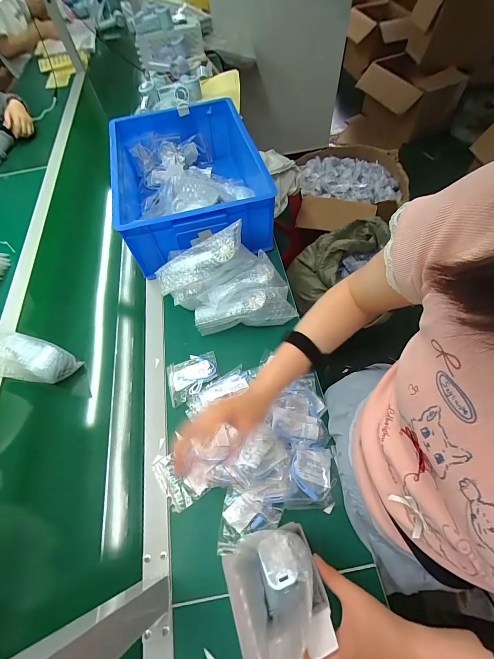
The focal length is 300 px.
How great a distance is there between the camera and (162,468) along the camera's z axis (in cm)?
51.3

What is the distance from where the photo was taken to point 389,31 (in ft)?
6.257

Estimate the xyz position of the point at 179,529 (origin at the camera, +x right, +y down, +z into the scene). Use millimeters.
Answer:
(-106, 313, 464)

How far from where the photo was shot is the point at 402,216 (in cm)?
27.3

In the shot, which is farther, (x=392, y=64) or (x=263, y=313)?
(x=392, y=64)

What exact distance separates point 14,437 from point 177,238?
586 millimetres

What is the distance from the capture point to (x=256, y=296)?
0.604 meters

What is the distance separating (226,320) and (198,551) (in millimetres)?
385

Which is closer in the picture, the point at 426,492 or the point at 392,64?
the point at 426,492

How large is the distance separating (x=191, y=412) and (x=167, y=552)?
0.212 meters

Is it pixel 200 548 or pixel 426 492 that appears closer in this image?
pixel 426 492

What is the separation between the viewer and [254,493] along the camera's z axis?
0.463 m

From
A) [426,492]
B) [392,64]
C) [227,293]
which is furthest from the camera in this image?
[392,64]

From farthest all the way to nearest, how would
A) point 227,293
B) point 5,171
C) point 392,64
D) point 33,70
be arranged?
point 392,64, point 33,70, point 5,171, point 227,293

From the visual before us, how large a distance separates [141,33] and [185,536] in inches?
64.66

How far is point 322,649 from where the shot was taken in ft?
0.828

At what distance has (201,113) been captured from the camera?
81.2 cm

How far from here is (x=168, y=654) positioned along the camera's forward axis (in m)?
0.397

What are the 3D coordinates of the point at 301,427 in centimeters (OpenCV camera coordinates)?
(9.3, 16.6, 50.2)

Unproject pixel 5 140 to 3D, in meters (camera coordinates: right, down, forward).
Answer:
(-0.832, -0.652, 1.020)

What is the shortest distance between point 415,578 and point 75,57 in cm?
207.2

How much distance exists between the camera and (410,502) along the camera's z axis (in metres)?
0.293
